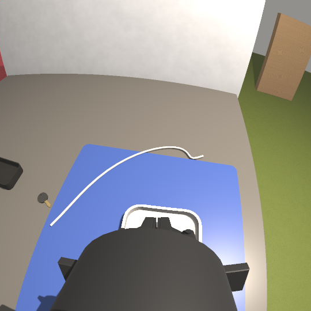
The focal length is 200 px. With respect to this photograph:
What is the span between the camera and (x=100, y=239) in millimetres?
76

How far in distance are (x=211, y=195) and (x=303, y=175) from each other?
133.9 cm

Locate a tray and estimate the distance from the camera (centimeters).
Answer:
[3, 172], 39.6 centimeters

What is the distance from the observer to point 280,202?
1069 millimetres

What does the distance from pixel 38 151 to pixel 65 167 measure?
0.357ft

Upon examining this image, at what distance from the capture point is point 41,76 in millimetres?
787

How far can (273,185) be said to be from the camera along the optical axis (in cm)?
116.5

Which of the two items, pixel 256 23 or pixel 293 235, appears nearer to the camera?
pixel 256 23

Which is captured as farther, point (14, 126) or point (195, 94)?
point (195, 94)

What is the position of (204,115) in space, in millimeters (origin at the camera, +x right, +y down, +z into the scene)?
(152, -126, 595)

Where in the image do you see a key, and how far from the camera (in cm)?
(43, 198), 36.2 cm

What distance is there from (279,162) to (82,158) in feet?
4.70

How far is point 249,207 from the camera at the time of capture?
0.38 m

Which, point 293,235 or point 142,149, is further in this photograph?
point 293,235

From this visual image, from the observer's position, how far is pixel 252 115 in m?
1.75

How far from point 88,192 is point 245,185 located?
34.5cm

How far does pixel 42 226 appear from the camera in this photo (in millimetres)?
323

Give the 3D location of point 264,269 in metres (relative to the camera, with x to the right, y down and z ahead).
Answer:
(0.198, 0.212, 0.280)

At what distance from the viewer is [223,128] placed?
1.819ft
